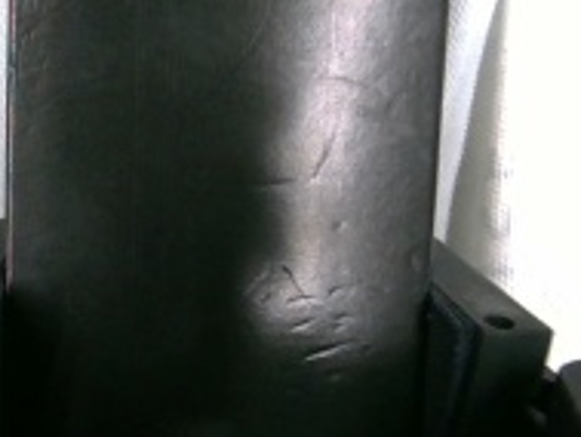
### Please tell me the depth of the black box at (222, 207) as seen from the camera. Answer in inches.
3.0

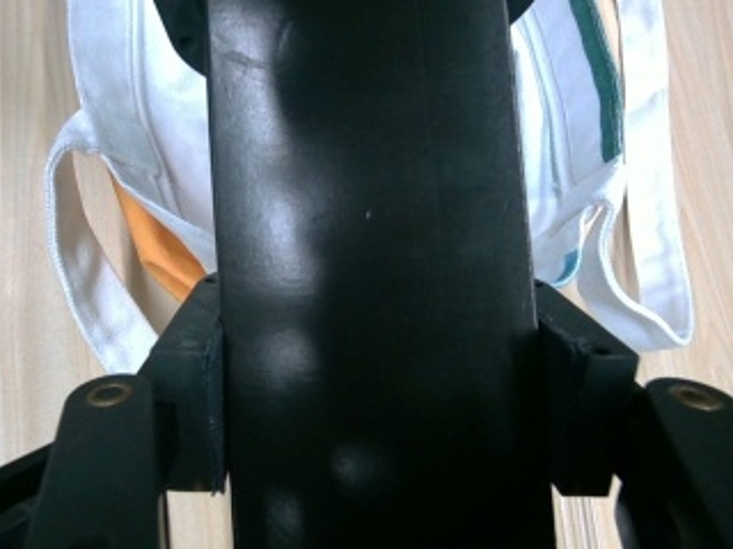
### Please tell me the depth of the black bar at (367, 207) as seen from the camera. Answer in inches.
3.0

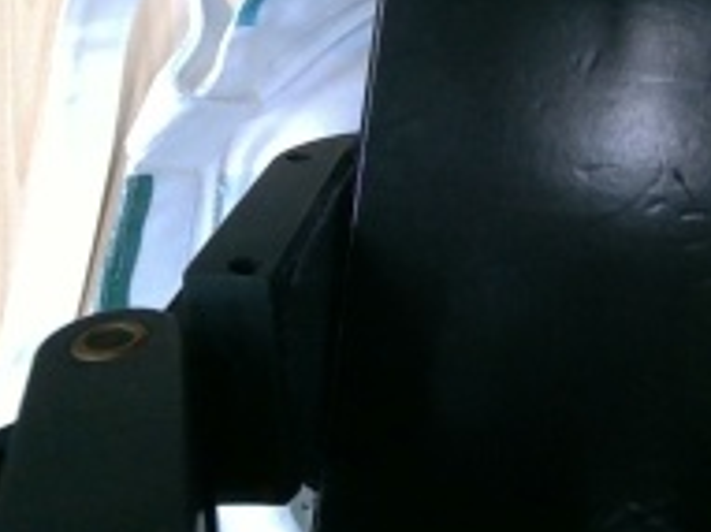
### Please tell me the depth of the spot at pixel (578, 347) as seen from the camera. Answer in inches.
3.2

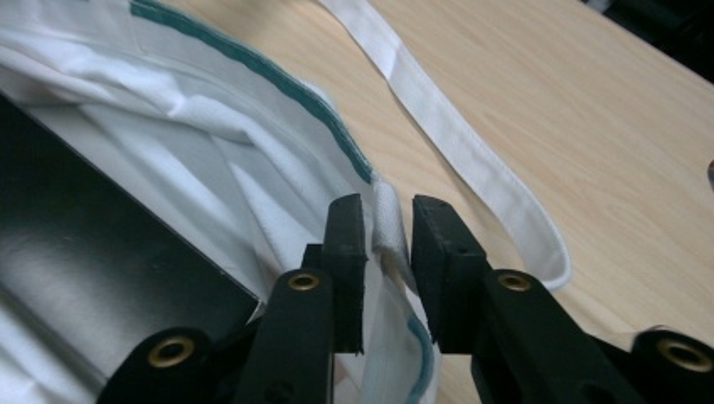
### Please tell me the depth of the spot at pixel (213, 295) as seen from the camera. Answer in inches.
5.1

